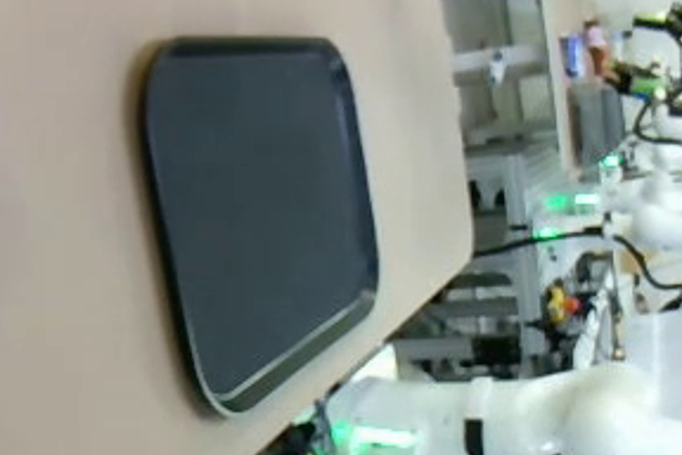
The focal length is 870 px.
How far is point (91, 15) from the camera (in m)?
0.48
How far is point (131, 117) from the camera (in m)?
0.52
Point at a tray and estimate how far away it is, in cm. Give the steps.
Pixel: (259, 212)
Edges: (233, 39), (291, 375)
Apparent size = √((291 - 233)² + (375 - 39)²) = 341 px
Actual size ≈ 26.3 cm
Depth = focal length · actual size / apparent size = 870 · 26.3 / 341 = 67.1 cm
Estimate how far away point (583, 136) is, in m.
2.40
